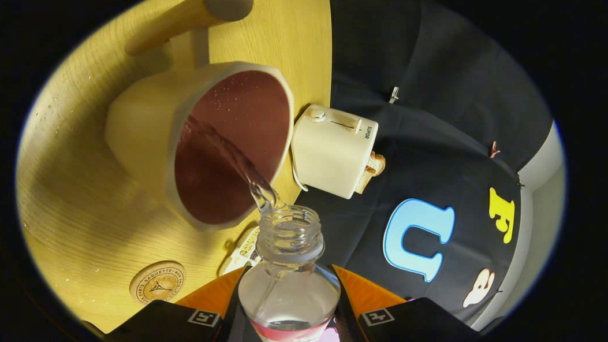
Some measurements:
Of point x=399, y=78 and point x=326, y=212, the one farther from the camera is point x=399, y=78.
Of point x=447, y=177 and point x=294, y=324, the one farther from the camera is point x=447, y=177.
Of point x=339, y=228 and point x=142, y=230, the one farther from the camera is point x=339, y=228.
A string stretched from point x=294, y=324 to point x=326, y=212 would measure 541 mm.
As far as I can tell, point x=417, y=220 is 566 mm from the camera.
As the crow flies, point x=142, y=230 to point x=417, y=220 is 726 mm.
